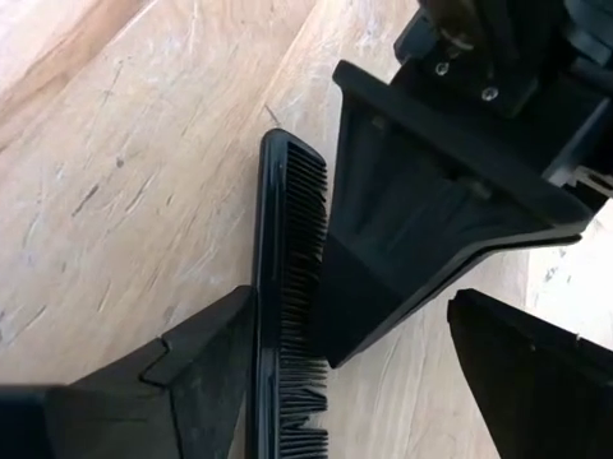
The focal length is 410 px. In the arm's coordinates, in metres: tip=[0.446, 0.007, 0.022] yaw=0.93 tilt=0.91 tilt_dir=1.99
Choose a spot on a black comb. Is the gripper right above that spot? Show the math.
Black comb: at (289, 255)
Spot straight below the gripper: (353, 301)
Error right in the image: about -0.015 m
Error up in the image: about 0.013 m
Image right, in the arm's axes = (cos(yaw), sin(yaw)) = (cos(0.93), sin(0.93)) = (0.598, 0.802)
Image up, in the arm's axes = (-sin(yaw), cos(yaw)) = (-0.802, 0.598)
Move = error right * image right + error up * image up = -0.015 * (0.598, 0.802) + 0.013 * (-0.802, 0.598) = (-0.019, -0.004) m
Target = tip + move = (0.446, 0.007) + (-0.019, -0.004) = (0.427, 0.003) m
Distance to move = sqrt((-0.019)^2 + (-0.004)^2) = 0.019 m
Lined up (within 0.02 m)? 0.019 < 0.02, so yes
